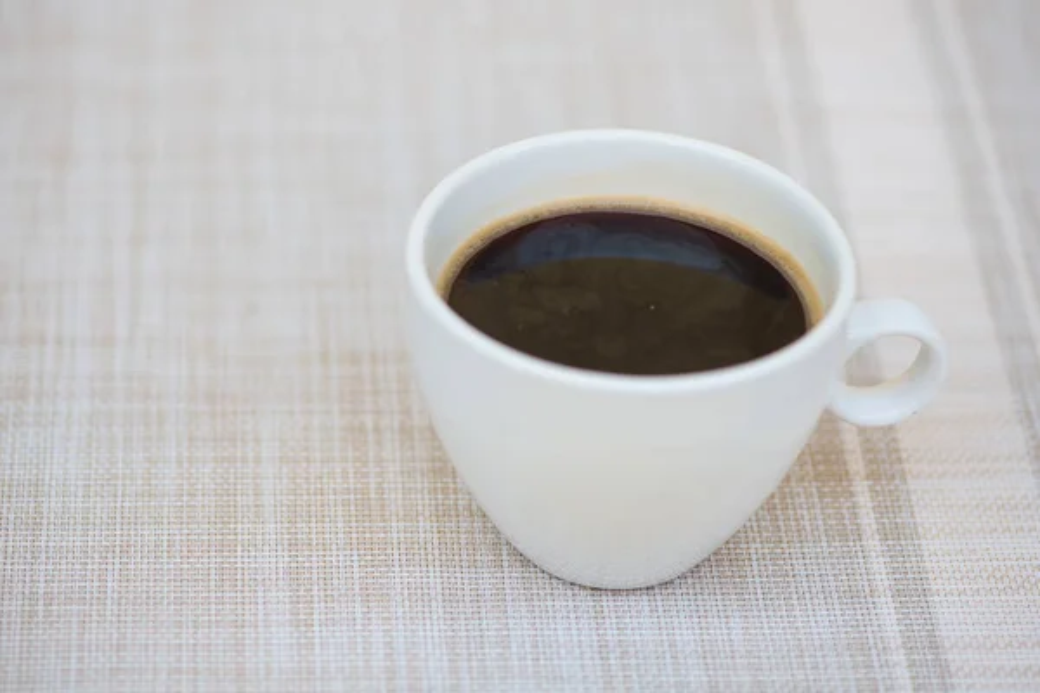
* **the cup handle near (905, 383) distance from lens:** 17.4in
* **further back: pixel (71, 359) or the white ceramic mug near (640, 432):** Pixel (71, 359)
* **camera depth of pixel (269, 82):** 22.6in
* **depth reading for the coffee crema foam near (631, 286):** 17.0in
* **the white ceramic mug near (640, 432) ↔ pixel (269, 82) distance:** 8.5in
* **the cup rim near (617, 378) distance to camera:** 15.4in
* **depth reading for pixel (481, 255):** 17.2in
